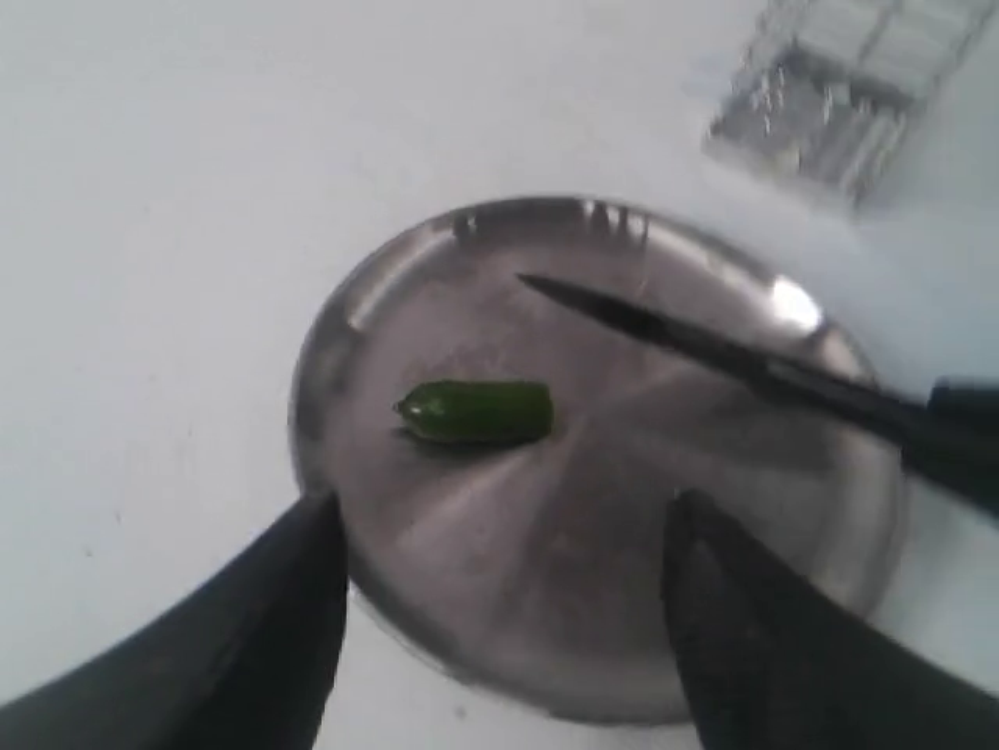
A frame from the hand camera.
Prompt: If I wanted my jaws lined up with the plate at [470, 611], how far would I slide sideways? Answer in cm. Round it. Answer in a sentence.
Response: Centering the tool tip on the plate at [470, 611] calls for a sideways translation of 1 centimetre to the left.

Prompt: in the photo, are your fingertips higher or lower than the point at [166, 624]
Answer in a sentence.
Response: The fingertips are higher in the photo.

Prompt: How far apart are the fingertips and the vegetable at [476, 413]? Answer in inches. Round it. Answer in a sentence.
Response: The vegetable at [476, 413] sits 7 inches from the gripper's fingertips.

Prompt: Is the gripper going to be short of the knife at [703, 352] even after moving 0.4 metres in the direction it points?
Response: no

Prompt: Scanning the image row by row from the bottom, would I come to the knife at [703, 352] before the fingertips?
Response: No.

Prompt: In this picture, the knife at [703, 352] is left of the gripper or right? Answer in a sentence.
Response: Relative to my fingers, the knife at [703, 352] is on my right.

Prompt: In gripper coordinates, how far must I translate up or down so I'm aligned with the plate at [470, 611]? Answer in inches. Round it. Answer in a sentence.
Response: For the arm to point straight at the plate at [470, 611], its up/down shift in gripper coordinates is 5 inches down.

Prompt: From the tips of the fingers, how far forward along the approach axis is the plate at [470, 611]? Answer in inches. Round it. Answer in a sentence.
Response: The gripper's remaining advance to be level with the plate at [470, 611] is 5 inches.

